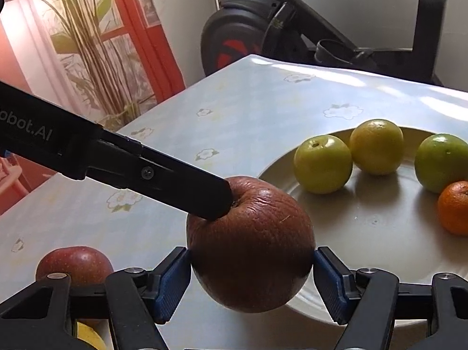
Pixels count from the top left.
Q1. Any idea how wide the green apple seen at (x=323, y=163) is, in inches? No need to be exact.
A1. I'd put it at 2 inches.

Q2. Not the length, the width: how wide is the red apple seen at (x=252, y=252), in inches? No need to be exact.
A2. Probably around 2 inches.

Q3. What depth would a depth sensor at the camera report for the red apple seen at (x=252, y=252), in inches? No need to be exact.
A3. 5 inches, roughly.

